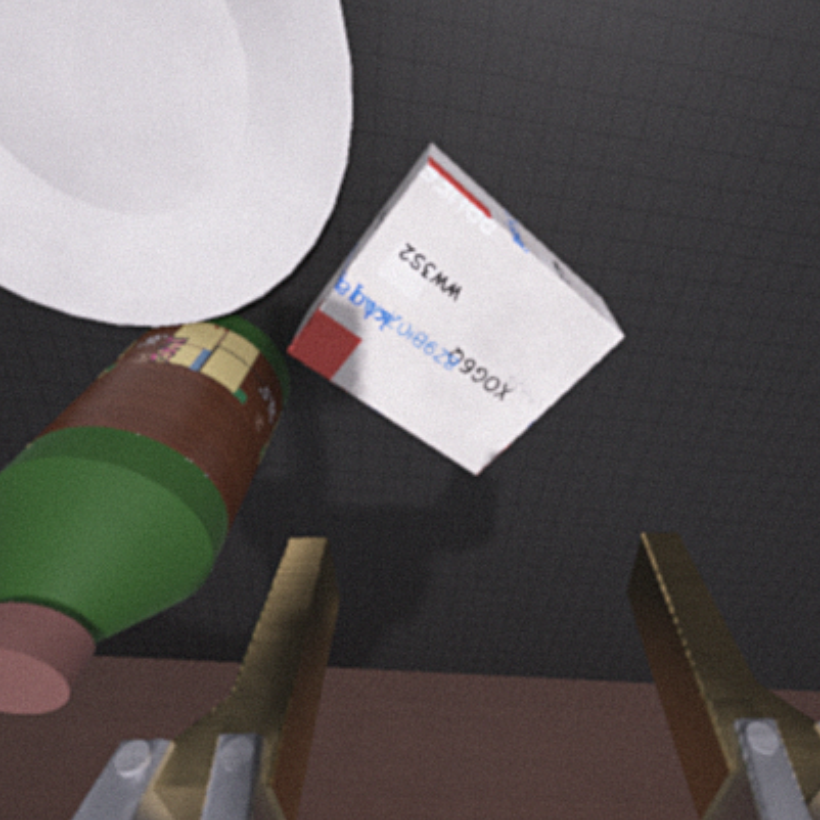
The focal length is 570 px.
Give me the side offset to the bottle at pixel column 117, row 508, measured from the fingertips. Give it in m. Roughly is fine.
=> left by 0.11
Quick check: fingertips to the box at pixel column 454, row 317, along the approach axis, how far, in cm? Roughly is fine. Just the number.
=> 12
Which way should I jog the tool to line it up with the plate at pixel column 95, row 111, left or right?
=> left
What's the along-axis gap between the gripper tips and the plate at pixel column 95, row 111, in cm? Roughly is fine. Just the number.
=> 16
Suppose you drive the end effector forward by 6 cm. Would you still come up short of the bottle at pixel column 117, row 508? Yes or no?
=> No
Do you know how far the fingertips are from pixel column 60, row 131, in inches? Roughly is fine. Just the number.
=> 9
